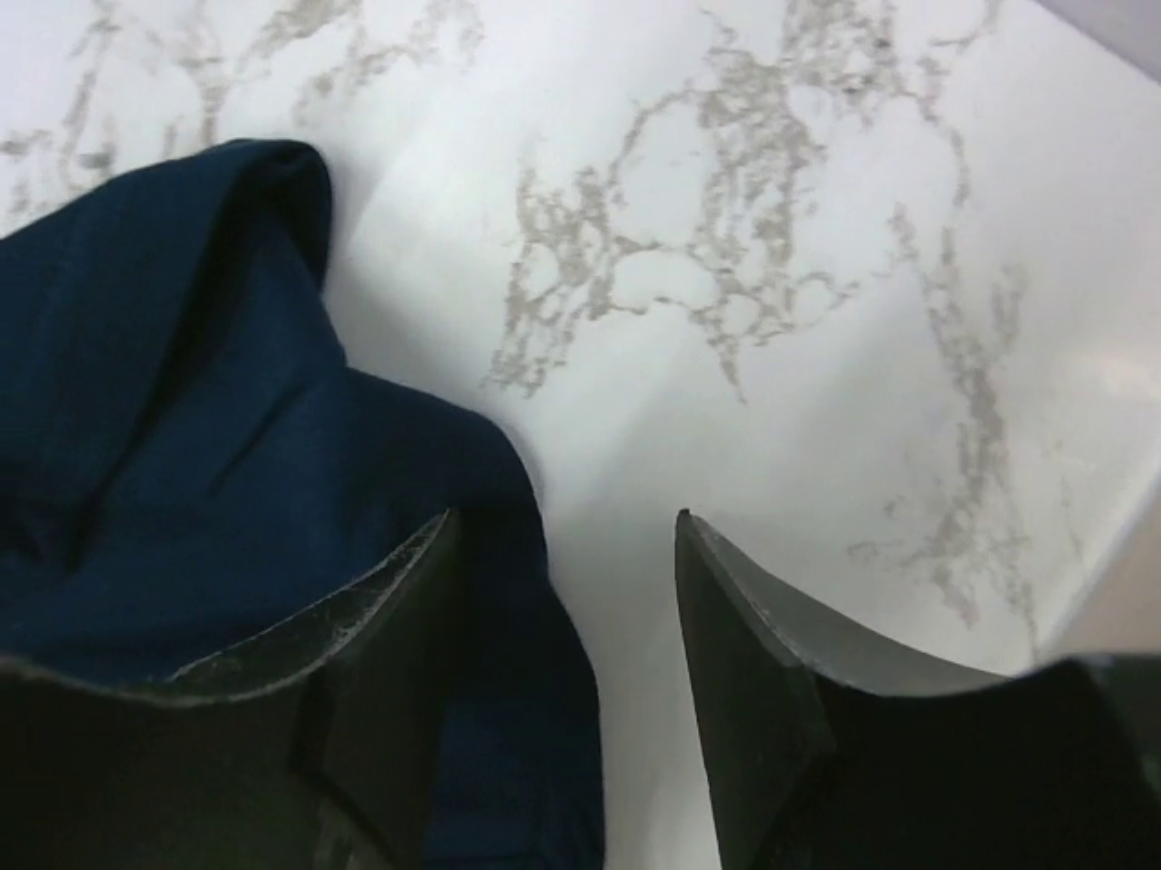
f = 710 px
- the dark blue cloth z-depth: 146 mm
